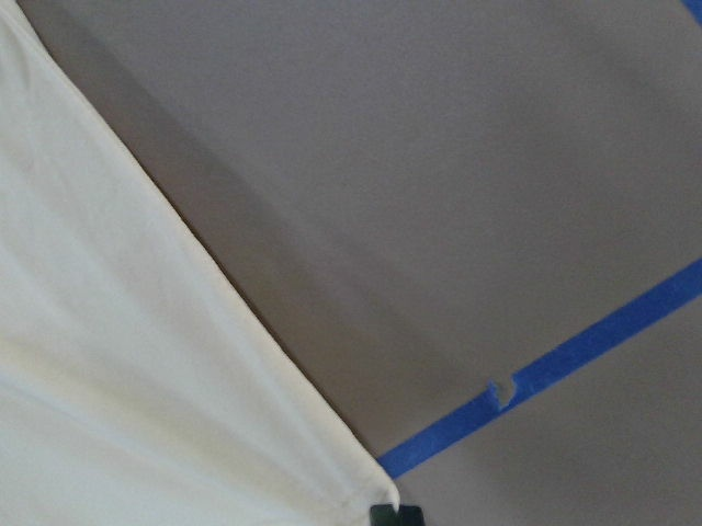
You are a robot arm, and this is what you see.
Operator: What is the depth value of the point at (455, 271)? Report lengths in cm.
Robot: approx. 18.3 cm
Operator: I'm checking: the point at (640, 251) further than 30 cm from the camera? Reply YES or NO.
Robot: NO
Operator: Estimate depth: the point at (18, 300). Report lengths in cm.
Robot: approx. 22.0 cm
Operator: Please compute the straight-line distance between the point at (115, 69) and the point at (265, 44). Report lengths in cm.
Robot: approx. 6.6 cm
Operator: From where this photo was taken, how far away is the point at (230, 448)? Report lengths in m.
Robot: approx. 0.192 m
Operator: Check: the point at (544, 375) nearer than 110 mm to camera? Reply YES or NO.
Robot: NO
